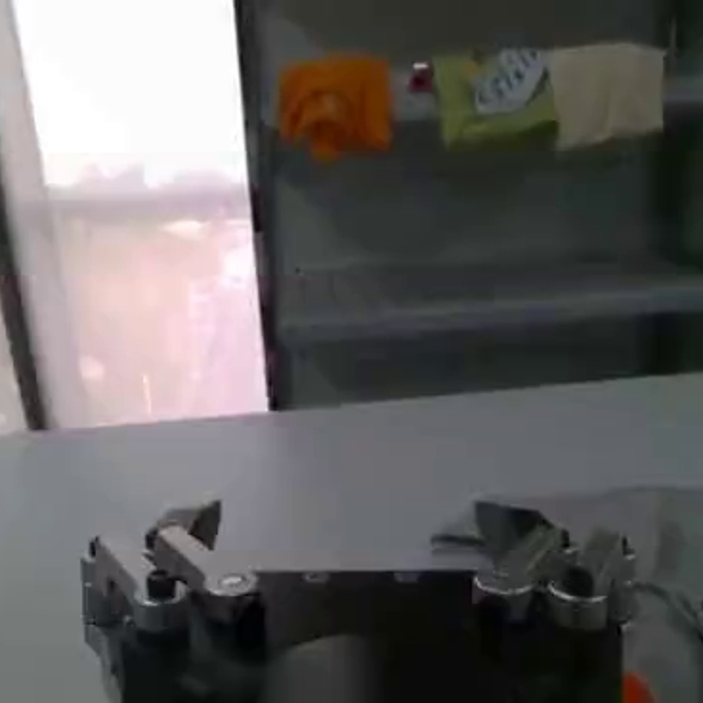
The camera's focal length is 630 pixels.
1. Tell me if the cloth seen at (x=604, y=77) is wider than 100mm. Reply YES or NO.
YES
